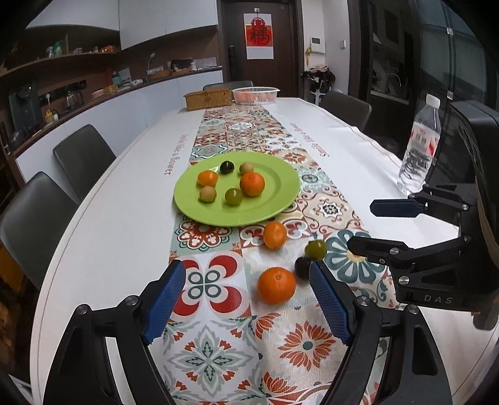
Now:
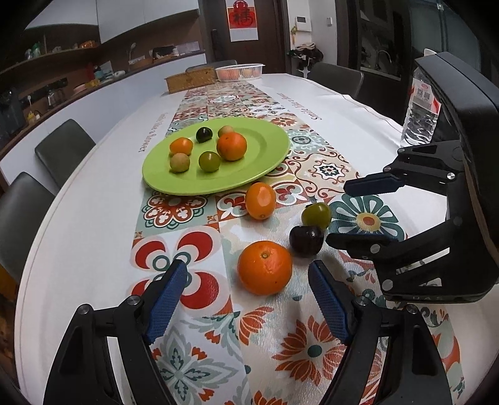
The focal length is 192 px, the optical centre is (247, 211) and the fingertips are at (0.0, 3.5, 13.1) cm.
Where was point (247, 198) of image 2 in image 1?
[265, 232]
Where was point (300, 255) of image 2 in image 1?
[302, 278]
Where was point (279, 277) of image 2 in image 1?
[286, 292]
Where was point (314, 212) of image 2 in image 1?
[314, 248]
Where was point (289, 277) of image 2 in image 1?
[292, 293]
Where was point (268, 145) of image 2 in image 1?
[282, 184]
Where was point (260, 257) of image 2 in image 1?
[274, 278]
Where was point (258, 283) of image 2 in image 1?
[270, 295]
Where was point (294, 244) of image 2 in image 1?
[297, 270]
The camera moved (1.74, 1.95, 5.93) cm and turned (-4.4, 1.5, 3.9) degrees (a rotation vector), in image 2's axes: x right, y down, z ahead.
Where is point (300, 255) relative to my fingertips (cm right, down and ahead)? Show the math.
Same point in image 1: (302, 278)
Lens distortion: small
Without the rotation = (302, 278) rotated by (4.4, -1.5, -3.9) degrees = (299, 258)
Disparity in y = 258 - 255 = 3 px, too small to triangulate
Depth ≈ 15.1 cm
Right of the camera ≈ 4.4 cm
Down from the camera ≈ 3.6 cm
From the fingertips = (right, down, depth) - fingertips = (4.4, 3.6, 15.1) - (0.0, 3.5, 13.1) = (4.4, 0.1, 2.0) cm
Between the fingers? no
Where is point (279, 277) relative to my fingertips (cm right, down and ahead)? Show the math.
Same point in image 1: (286, 292)
Lens distortion: small
Without the rotation = (286, 292) rotated by (4.4, -1.5, -3.9) degrees = (285, 272)
Disparity in x = 285 - 279 = 6 px, too small to triangulate
Depth ≈ 12.1 cm
Right of the camera ≈ 2.1 cm
Down from the camera ≈ 4.4 cm
From the fingertips = (right, down, depth) - fingertips = (2.1, 4.4, 12.1) - (0.0, 3.5, 13.1) = (2.1, 0.9, -1.0) cm
Between the fingers? maybe
